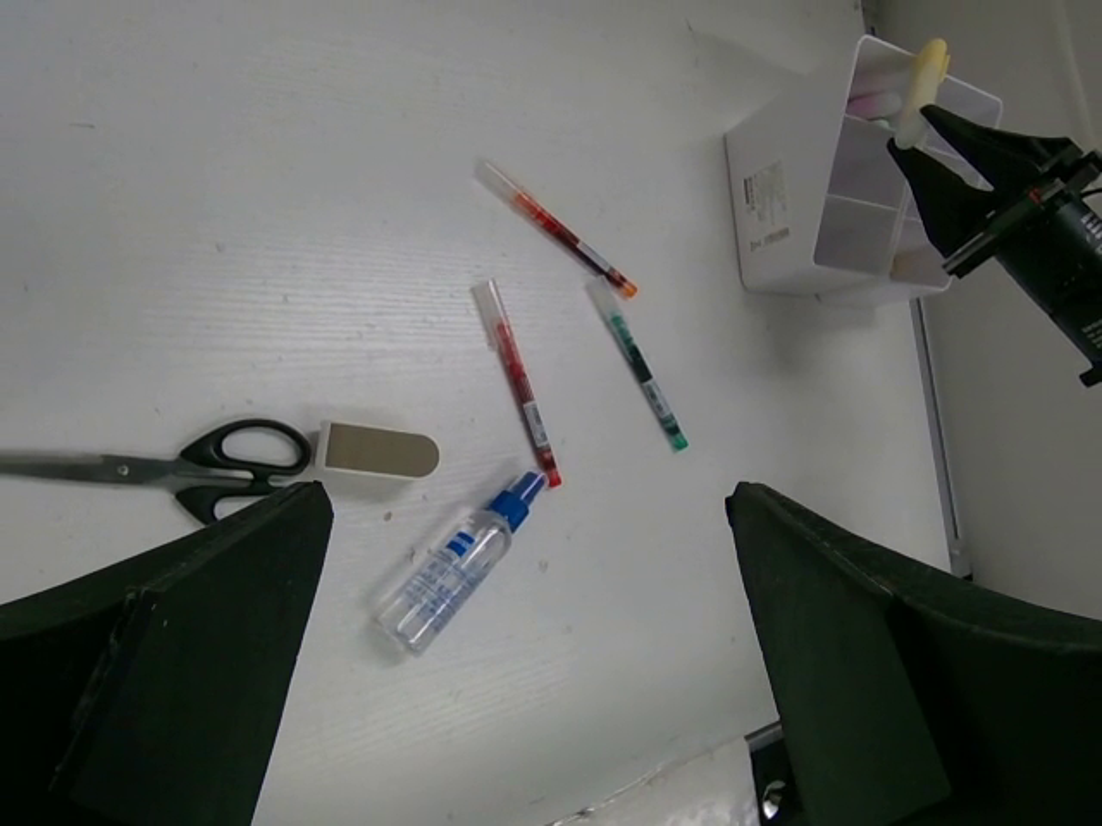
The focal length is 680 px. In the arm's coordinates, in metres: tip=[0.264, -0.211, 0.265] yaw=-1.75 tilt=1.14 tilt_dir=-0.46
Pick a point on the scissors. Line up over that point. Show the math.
Scissors: pixel (224, 477)
Going straight down, the gripper lands at: (306, 523)
Offset right in the image ~ -0.042 m
Offset up in the image ~ 0.024 m
Image right, in the arm's axes = (cos(yaw), sin(yaw)) = (cos(-1.75), sin(-1.75)) = (-0.178, -0.984)
Image up, in the arm's axes = (-sin(yaw), cos(yaw)) = (0.984, -0.178)
Move = offset right * image right + offset up * image up = -0.042 * (-0.178, -0.984) + 0.024 * (0.984, -0.178) = (0.031, 0.037) m
New position = tip + move = (0.264, -0.211) + (0.031, 0.037) = (0.295, -0.174) m
Distance to move = sqrt(0.031**2 + 0.037**2) = 0.048 m
Lined up already (within 0.02 m)? 0.048 >= 0.02, so no
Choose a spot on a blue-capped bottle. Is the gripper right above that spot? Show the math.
Blue-capped bottle: pixel (426, 603)
Going straight down, the gripper lands at: (306, 523)
Offset right in the image ~ 0.061 m
Offset up in the image ~ -0.043 m
Image right, in the arm's axes = (cos(yaw), sin(yaw)) = (cos(-1.75), sin(-1.75)) = (-0.178, -0.984)
Image up, in the arm's axes = (-sin(yaw), cos(yaw)) = (0.984, -0.178)
Move = offset right * image right + offset up * image up = 0.061 * (-0.178, -0.984) + (-0.043) * (0.984, -0.178) = (-0.053, -0.052) m
New position = tip + move = (0.264, -0.211) + (-0.053, -0.052) = (0.211, -0.263) m
Distance to move = sqrt((-0.053)**2 + (-0.052)**2) = 0.074 m
Lined up (within 0.02 m)? 0.074 >= 0.02, so no
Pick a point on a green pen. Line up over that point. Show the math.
Green pen: pixel (603, 296)
Going straight down, the gripper lands at: (306, 523)
Offset right in the image ~ 0.196 m
Offset up in the image ~ 0.164 m
Image right, in the arm's axes = (cos(yaw), sin(yaw)) = (cos(-1.75), sin(-1.75)) = (-0.178, -0.984)
Image up, in the arm's axes = (-sin(yaw), cos(yaw)) = (0.984, -0.178)
Move = offset right * image right + offset up * image up = 0.196 * (-0.178, -0.984) + 0.164 * (0.984, -0.178) = (0.126, -0.222) m
New position = tip + move = (0.264, -0.211) + (0.126, -0.222) = (0.390, -0.433) m
Distance to move = sqrt(0.126**2 + (-0.222)**2) = 0.255 m
Lined up already (within 0.02 m)? 0.255 >= 0.02, so no
